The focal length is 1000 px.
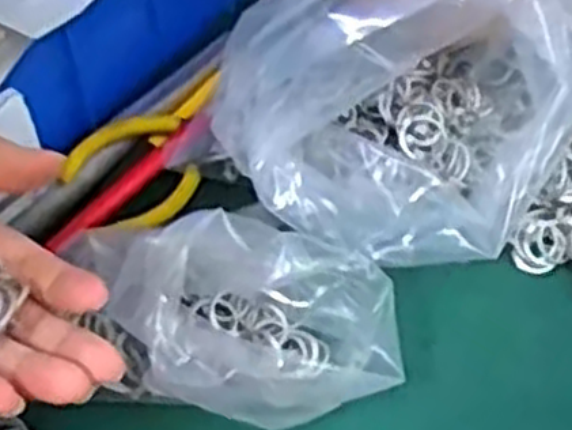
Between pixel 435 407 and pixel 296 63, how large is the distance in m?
0.15

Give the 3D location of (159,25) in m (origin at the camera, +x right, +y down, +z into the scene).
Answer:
(-0.061, -0.092, 0.512)

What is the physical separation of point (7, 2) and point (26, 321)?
0.464 feet

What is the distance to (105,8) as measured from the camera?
0.45 m

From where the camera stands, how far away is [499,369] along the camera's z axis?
0.42 metres

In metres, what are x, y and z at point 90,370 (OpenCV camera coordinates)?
(-0.059, 0.048, 0.309)

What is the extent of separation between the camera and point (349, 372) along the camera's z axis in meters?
0.41

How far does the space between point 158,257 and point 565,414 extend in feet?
0.59

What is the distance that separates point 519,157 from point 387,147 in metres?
0.07

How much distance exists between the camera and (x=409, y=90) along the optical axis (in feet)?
1.59

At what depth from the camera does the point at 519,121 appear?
449 millimetres

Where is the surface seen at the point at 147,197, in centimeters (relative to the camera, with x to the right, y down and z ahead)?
(-6.4, -0.7, 47.9)

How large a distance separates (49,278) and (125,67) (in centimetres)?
19.0

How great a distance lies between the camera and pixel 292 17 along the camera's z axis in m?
0.42

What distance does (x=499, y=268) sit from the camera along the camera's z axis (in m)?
0.45

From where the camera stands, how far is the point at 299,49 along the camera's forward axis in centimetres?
42.0

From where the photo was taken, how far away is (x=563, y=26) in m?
0.43
